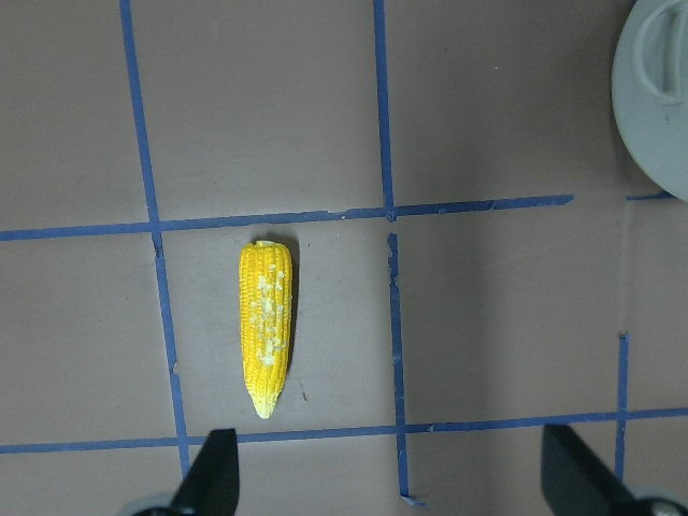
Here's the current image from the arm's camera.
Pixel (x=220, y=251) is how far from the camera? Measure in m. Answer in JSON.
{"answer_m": 0.511}
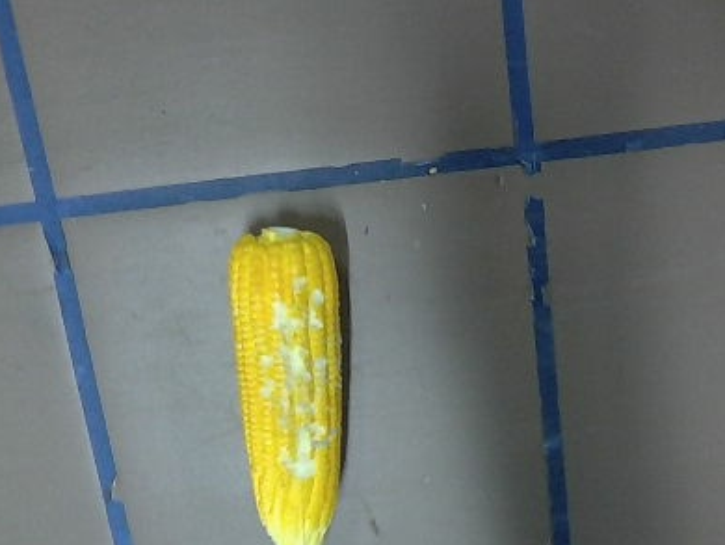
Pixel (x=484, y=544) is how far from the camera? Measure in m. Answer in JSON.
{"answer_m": 0.473}
